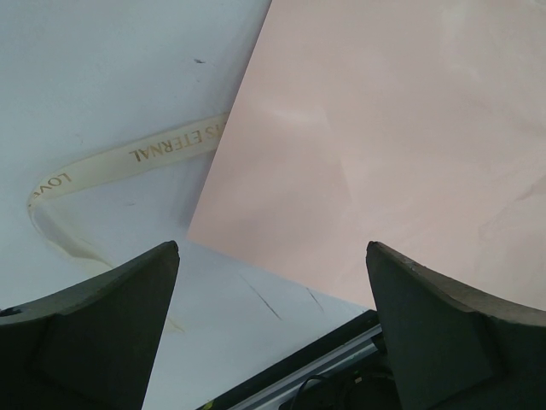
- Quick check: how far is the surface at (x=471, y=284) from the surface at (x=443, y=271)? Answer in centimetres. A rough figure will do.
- Around 3 cm
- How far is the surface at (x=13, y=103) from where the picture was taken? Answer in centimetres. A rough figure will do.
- Around 24 cm
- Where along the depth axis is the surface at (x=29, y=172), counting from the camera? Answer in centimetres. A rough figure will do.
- Around 26 cm
